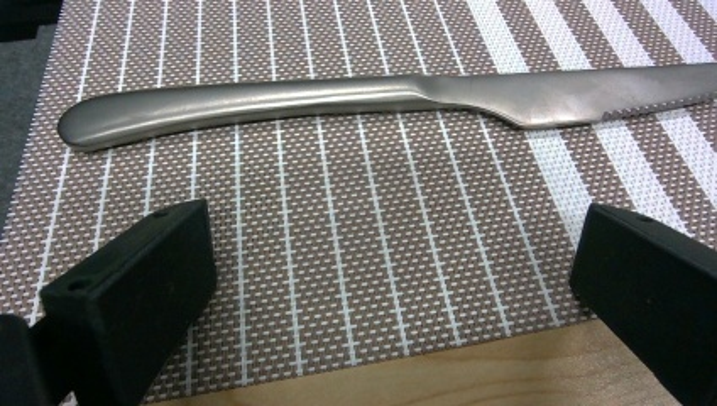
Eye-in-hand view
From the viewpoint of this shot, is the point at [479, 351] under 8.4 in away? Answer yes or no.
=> yes
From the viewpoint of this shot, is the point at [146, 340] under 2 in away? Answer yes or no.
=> no
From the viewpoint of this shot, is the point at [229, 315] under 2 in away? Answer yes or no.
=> no
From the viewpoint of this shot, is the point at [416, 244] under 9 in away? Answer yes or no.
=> yes
